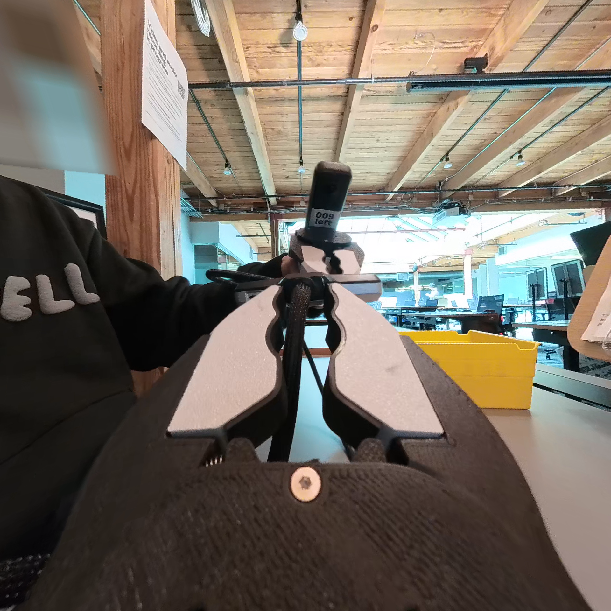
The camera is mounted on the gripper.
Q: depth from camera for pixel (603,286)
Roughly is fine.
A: 37 cm
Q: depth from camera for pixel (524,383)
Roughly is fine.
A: 38 cm
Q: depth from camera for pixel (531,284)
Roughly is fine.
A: 265 cm
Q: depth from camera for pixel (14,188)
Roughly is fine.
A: 29 cm
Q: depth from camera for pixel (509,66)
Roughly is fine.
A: 277 cm
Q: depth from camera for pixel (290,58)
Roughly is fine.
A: 262 cm
